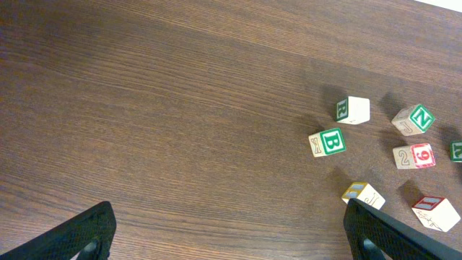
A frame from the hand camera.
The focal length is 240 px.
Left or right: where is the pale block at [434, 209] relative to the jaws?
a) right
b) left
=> a
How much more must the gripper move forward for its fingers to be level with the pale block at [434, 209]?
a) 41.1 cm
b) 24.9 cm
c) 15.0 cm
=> c
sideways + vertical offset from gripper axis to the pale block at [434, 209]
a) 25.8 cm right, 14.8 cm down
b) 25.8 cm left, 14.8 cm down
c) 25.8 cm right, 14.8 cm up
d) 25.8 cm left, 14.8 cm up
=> a
